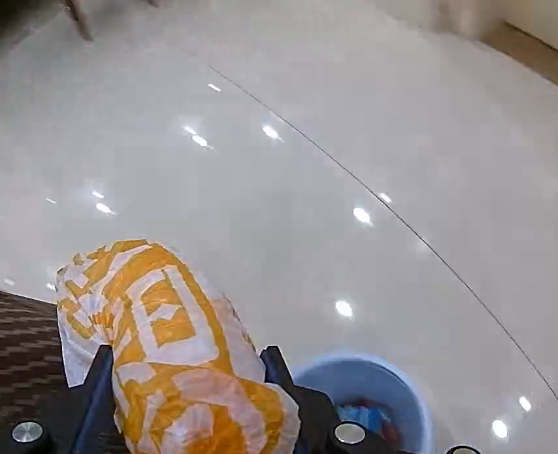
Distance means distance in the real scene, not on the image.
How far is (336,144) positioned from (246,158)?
27.3cm

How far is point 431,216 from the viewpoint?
94.8cm

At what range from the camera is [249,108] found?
1.353 meters

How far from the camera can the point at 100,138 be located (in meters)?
1.508

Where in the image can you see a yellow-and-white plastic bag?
[180,376]

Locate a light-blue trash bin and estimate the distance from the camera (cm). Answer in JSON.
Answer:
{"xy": [391, 396], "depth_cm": 55.5}

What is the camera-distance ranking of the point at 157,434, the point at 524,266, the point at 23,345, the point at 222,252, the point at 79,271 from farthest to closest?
the point at 222,252
the point at 524,266
the point at 23,345
the point at 79,271
the point at 157,434

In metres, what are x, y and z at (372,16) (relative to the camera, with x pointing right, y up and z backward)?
(0.439, 0.893, -1.545)

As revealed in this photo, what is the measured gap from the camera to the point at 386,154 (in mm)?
1091

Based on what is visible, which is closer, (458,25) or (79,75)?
(458,25)

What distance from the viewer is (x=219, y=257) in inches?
40.19

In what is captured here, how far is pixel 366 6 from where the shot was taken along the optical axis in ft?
5.279

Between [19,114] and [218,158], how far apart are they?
1565 millimetres

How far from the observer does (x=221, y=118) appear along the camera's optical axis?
53.55 inches

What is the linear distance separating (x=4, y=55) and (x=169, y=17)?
7.274 feet

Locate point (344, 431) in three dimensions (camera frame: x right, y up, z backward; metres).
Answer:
(0.016, -0.043, -0.079)

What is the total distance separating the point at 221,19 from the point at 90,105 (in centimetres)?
79.5

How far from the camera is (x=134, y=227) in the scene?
1.159m

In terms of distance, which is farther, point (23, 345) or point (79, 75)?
point (79, 75)
